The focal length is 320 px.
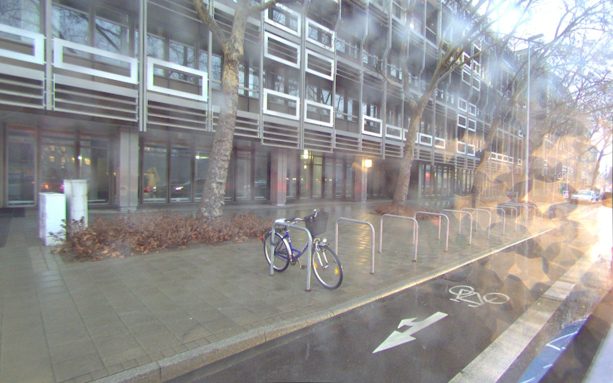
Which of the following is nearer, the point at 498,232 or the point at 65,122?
the point at 498,232

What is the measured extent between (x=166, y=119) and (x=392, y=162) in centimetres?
2107

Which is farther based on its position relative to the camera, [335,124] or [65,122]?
[335,124]

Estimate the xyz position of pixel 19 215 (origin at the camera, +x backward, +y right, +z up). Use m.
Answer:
(-9.79, -8.72, -0.83)

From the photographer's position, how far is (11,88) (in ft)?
30.8

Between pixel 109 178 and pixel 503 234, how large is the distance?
15.6 m

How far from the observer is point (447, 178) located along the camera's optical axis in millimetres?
32580

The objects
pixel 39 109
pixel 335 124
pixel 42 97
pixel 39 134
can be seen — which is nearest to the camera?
pixel 42 97

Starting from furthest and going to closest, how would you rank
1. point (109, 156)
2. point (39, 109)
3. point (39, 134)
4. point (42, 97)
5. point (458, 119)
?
1. point (458, 119)
2. point (109, 156)
3. point (39, 134)
4. point (39, 109)
5. point (42, 97)

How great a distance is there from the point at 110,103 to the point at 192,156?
5.60m

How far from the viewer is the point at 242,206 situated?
15778 mm

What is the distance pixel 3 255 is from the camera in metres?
5.41

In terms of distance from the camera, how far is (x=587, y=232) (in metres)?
11.3

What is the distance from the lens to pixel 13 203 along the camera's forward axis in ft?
39.0

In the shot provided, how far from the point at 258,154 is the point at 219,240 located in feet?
49.5

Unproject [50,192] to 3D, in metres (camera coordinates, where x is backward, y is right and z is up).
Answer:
(-6.53, -5.19, -0.10)

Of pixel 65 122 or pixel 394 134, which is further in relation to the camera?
pixel 394 134

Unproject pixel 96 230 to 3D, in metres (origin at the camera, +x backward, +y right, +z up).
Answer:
(-6.40, -4.15, -0.83)

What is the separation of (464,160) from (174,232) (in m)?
30.0

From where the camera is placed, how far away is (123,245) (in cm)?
600

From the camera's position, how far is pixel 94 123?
37.9ft

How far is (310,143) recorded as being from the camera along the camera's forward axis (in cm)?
1629

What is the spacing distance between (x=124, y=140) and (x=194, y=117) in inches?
110
